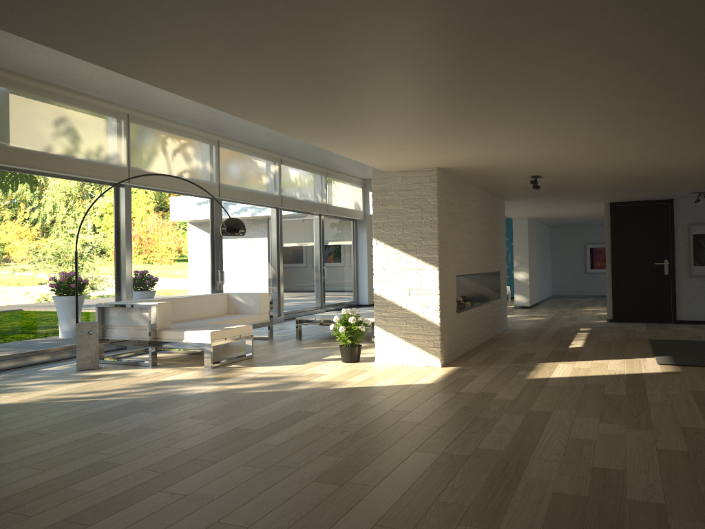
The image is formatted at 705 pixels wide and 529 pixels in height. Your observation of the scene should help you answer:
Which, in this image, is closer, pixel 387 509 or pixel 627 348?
pixel 387 509

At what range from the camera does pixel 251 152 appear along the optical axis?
10246 millimetres

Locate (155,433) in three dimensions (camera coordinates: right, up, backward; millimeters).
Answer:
(-1213, -1091, -3767)

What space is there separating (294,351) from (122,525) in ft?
15.8

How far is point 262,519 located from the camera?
97.0 inches

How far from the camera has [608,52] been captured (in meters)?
2.74

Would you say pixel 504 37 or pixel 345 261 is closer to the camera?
pixel 504 37

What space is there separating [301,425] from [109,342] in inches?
143

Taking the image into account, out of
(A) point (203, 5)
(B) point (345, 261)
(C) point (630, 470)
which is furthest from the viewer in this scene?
(B) point (345, 261)

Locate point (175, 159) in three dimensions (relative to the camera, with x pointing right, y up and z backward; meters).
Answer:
(-2.46, 1.35, -8.50)

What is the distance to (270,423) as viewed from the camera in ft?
13.0

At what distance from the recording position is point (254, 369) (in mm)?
6037

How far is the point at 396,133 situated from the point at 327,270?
905cm

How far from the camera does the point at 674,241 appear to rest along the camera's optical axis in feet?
31.3

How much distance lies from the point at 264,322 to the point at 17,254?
10.3ft

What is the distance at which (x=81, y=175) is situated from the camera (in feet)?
23.0

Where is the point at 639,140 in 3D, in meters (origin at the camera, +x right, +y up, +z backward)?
(2.26, 0.91, -4.82)

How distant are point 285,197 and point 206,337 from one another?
544cm

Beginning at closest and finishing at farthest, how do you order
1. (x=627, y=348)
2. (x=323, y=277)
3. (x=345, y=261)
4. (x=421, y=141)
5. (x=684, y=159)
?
(x=421, y=141), (x=684, y=159), (x=627, y=348), (x=323, y=277), (x=345, y=261)

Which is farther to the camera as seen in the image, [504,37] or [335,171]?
[335,171]

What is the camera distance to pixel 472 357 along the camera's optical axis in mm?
6522

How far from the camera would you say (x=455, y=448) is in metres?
3.36

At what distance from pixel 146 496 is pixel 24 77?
17.3 ft
